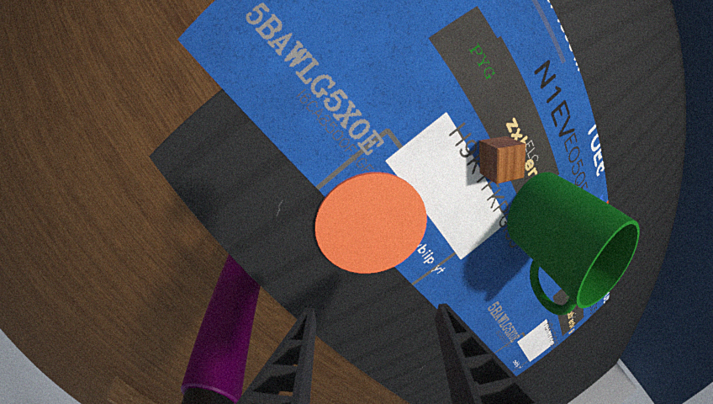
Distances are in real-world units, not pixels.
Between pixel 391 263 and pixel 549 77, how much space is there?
8.63 inches

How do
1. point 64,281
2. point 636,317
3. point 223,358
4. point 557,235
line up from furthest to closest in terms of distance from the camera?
point 64,281, point 636,317, point 223,358, point 557,235

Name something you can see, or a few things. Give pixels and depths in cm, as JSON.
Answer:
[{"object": "coaster", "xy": [370, 222], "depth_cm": 21.6}, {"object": "block", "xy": [502, 159], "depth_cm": 18.2}, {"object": "mug", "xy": [571, 240], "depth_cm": 16.1}]

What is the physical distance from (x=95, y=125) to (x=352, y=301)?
3.487ft

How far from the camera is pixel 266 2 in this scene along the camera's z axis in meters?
0.143

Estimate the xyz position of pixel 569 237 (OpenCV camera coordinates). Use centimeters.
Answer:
(15.8, 2.6, 16.3)

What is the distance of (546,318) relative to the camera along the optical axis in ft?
1.108

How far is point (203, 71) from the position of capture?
66.8cm

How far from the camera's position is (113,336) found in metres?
1.053

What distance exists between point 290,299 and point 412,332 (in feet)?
0.473

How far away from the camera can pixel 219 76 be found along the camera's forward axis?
0.159m

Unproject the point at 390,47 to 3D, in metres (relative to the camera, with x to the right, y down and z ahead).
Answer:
(0.023, -0.104, 0.167)

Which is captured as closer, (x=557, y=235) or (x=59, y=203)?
(x=557, y=235)

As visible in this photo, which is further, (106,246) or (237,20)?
(106,246)

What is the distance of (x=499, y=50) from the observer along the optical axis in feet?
0.573

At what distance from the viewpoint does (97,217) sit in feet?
2.564

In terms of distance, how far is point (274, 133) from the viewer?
18.1 centimetres

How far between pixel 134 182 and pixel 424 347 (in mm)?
1009
